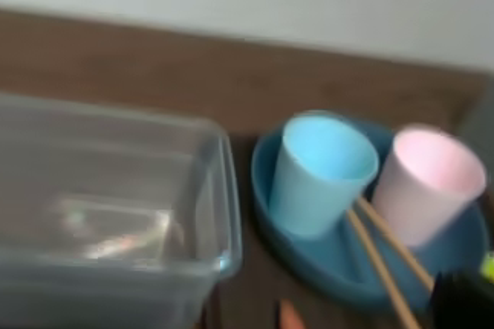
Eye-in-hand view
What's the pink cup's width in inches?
3.7 in.

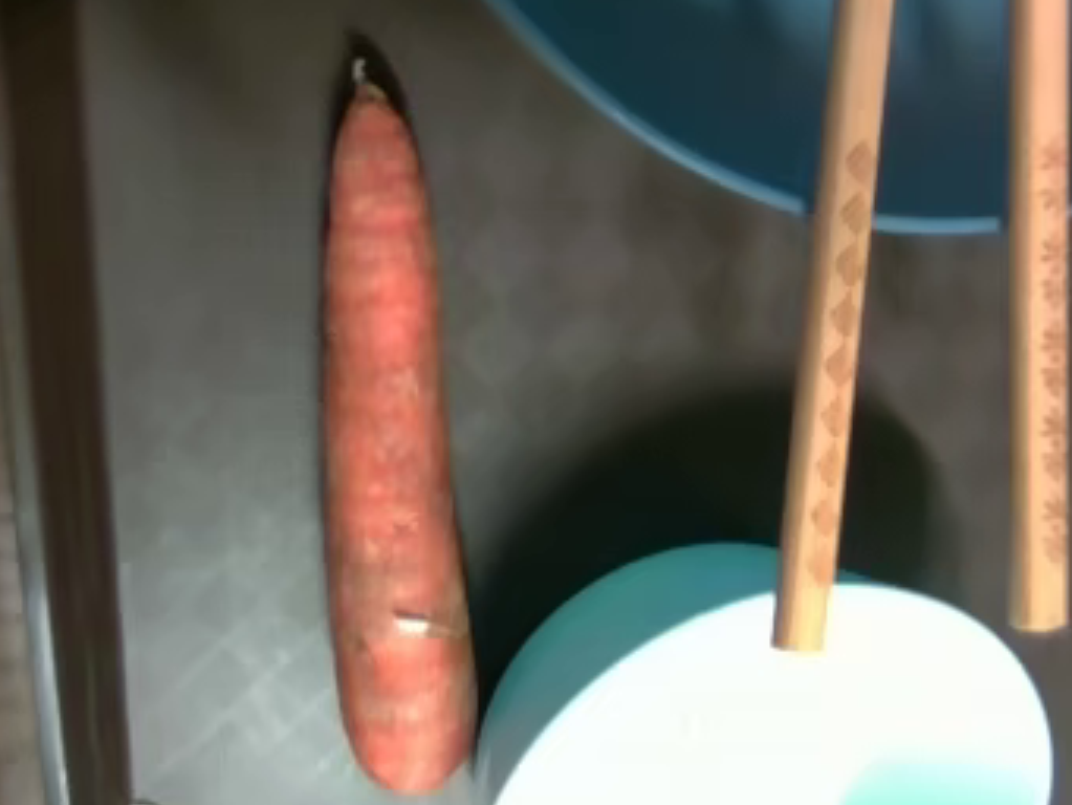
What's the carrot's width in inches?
0.8 in.

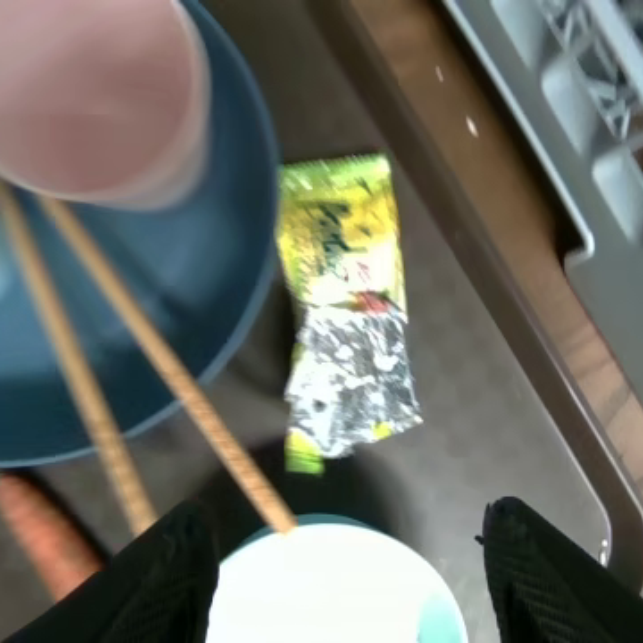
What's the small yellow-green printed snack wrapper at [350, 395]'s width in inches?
1.9 in.

